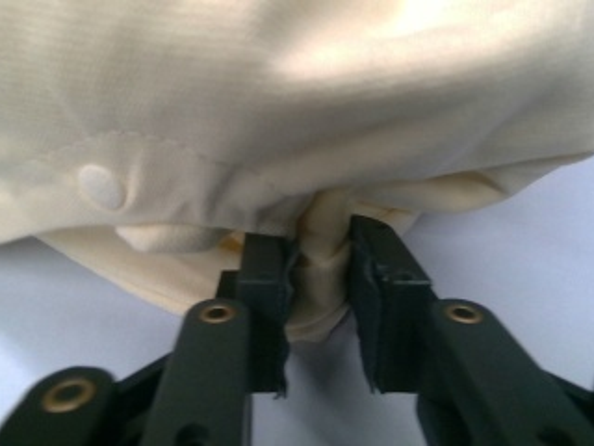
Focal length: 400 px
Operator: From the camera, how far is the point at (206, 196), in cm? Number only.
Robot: 7.8
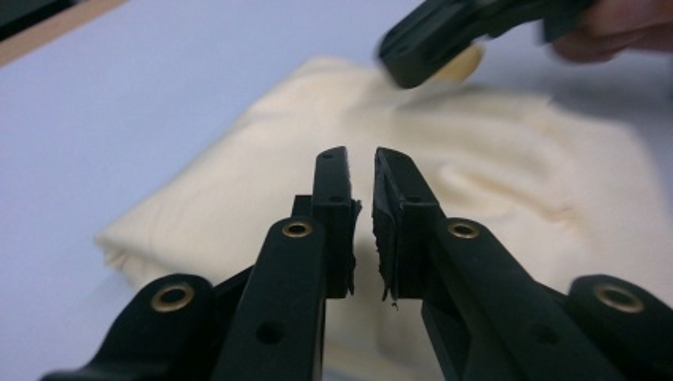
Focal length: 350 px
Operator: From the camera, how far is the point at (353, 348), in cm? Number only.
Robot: 10.4
